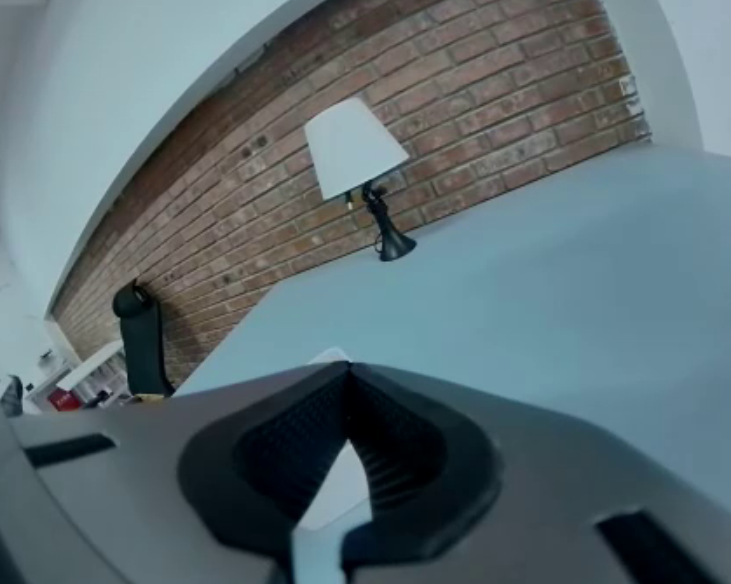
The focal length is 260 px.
| point (x=168, y=405) depth | 0.069 m |
| farther from viewpoint point (x=410, y=91) vs point (x=437, y=391) | point (x=410, y=91) |
| camera-to-point (x=538, y=286) distance | 0.308 m |
| depth of point (x=400, y=480) | 0.087 m |
